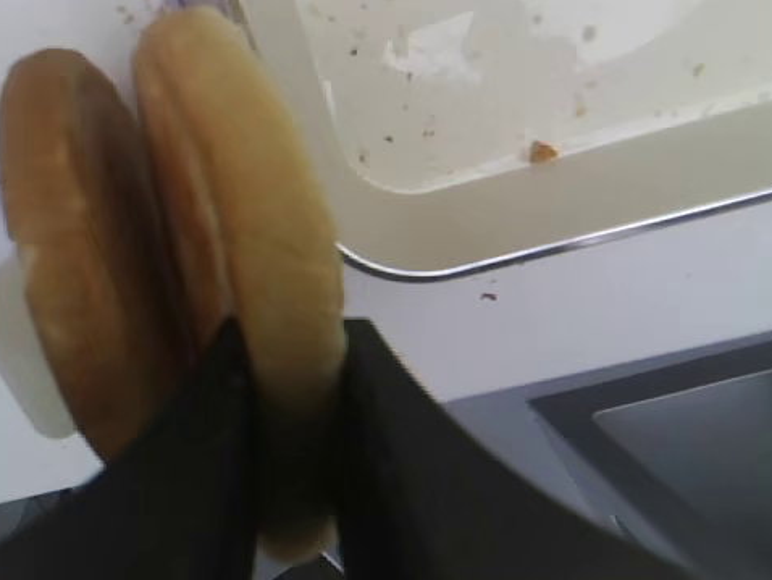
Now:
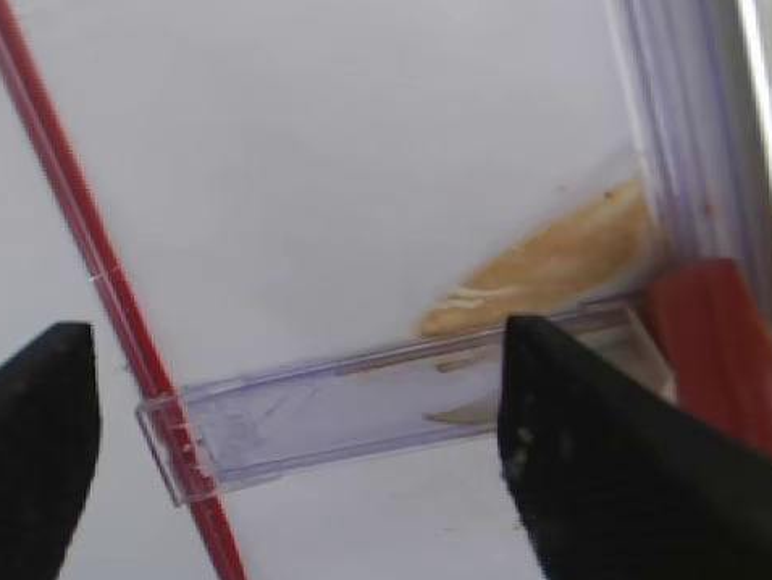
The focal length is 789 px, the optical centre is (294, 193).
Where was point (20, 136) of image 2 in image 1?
out of view
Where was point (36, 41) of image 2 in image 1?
out of view
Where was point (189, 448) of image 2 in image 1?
out of view
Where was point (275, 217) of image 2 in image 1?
out of view
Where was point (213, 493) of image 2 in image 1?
out of view
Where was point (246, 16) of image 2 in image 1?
out of view
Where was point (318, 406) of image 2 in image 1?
out of view
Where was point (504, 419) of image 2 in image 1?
on the gripper
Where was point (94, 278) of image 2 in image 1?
out of view
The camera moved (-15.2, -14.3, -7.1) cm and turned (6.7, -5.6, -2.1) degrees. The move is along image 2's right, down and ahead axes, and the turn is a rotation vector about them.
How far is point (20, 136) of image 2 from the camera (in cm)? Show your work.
Same point in image 1: out of view, so can't triangulate
Depth: about 23.4 cm
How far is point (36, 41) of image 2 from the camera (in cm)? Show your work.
Same point in image 1: out of view, so can't triangulate
Depth: about 22.3 cm
